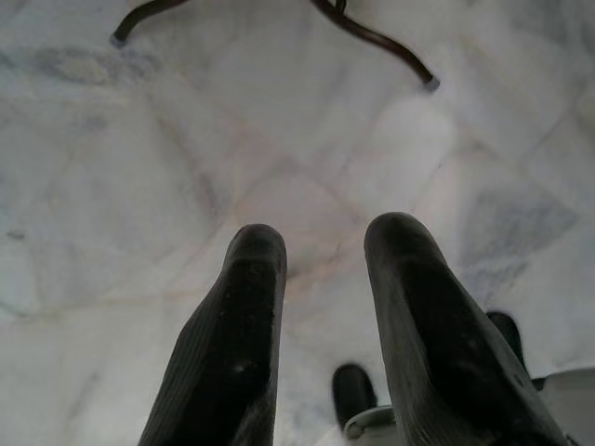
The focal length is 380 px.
Kindly provide the distance between the spot at pixel [52, 28] and the tiled floor at pixel [186, 140].
Answer: 434 mm
Depth estimate for the spot at pixel [292, 317], please.
Answer: 666 mm
What's the camera depth reading for the tiled floor at pixel [186, 140]?
Answer: 727 mm
how far away is the spot at pixel [52, 28] from the camera in this shot
Answer: 825 mm
Tell me how far it is between the spot at pixel [111, 376] and the spot at pixel [465, 215].
Answer: 693 mm
Guess how far the spot at pixel [111, 376] is from the lens.
Answer: 661 mm
Estimate the distance between the camera and the spot at pixel [484, 228].
Answer: 680 mm
